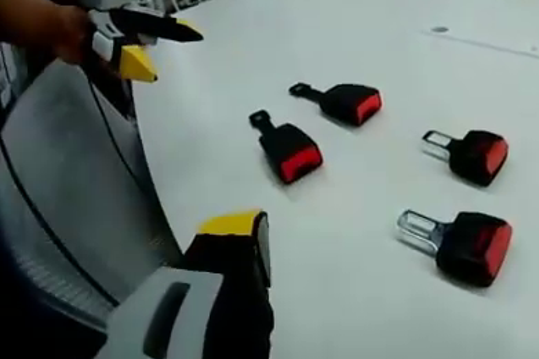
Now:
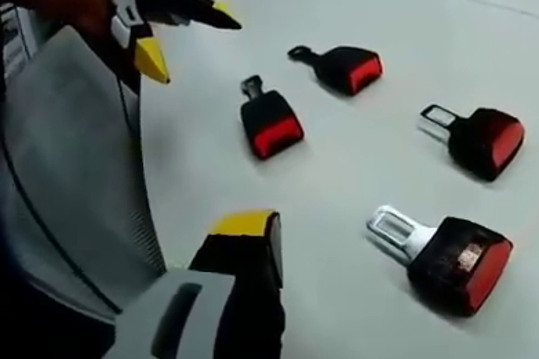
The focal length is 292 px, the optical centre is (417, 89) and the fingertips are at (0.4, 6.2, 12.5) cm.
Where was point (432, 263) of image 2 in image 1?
[454, 248]
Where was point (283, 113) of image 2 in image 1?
[303, 143]
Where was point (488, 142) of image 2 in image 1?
[482, 157]
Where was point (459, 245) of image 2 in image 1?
[473, 229]
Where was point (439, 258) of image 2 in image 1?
[459, 244]
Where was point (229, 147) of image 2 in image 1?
[250, 174]
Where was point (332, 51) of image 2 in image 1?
[335, 88]
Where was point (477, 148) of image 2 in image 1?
[473, 162]
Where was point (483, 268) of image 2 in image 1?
[494, 244]
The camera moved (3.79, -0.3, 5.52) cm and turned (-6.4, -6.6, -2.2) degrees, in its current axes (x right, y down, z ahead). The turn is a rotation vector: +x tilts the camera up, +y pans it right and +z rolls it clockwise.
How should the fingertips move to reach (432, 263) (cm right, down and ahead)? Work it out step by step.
Same point in image 1: (454, 248)
Lens distortion: large, but it has little effect on this depth
Corrected for the turn = (454, 248) rotated by (6.4, 6.6, 2.2) degrees = (481, 212)
Disparity in y = 212 - 263 = -51 px
Pixels from centre = 212 - 89 = 123 px
Depth = (focal length × move down - pixels from centre × move ahead) / disparity = (292 × (-0.3) - 123 × 5.52) / (-51) = (-87.6 - 678.96) / (-51) = -766.56 / (-51) = 15.0 cm
Right of the camera ≈ 0.9 cm
Down from the camera ≈ 10.3 cm
Offset = (right, down, depth) - fingertips = (0.9, 10.3, 15.0) - (0.4, 6.2, 12.5) = (0.5, 4.1, 2.5) cm
Would the fingertips close on that exact spot? no
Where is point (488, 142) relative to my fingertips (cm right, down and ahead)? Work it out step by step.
Same point in image 1: (482, 157)
Lens distortion: small
Corrected for the turn = (482, 157) rotated by (6.4, 6.6, 2.2) degrees = (515, 128)
Disparity in x = 515 - 488 = 27 px
Pixels from centre = 515 - 417 = 98 px
Depth = (focal length × move right - pixels from centre × move ahead) / disparity = (292 × 3.79 - 98 × 5.52) / 27 = (1106.68 - 540.96) / 27 = 565.72 / 27 = 21.0 cm
Right of the camera ≈ 5.3 cm
Down from the camera ≈ 4.0 cm
Offset = (right, down, depth) - fingertips = (5.3, 4.0, 21.0) - (0.4, 6.2, 12.5) = (4.9, -2.2, 8.5) cm
Would the fingertips close on that exact spot? no
